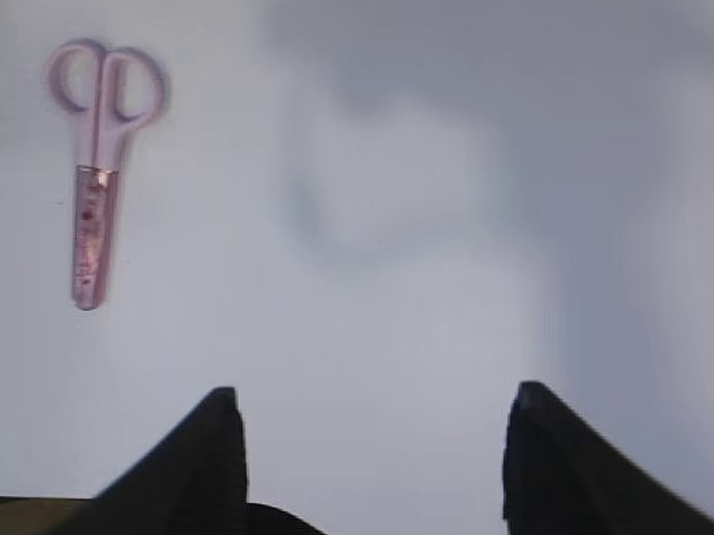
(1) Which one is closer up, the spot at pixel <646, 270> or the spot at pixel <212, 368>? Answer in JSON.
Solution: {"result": "spot at pixel <646, 270>"}
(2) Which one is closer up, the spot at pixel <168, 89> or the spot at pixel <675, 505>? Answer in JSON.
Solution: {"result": "spot at pixel <675, 505>"}
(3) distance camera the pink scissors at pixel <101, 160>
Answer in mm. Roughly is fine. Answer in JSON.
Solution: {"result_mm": 314}
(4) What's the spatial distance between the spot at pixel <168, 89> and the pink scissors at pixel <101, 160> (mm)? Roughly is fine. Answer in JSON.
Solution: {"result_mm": 45}
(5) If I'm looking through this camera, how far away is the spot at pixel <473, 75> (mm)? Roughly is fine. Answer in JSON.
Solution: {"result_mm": 284}
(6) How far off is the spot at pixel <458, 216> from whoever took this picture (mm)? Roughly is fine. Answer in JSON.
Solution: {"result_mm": 295}
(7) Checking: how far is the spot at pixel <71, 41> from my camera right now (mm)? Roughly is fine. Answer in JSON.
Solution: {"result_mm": 310}
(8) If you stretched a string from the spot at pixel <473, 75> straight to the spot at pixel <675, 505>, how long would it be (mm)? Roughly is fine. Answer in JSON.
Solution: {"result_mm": 231}
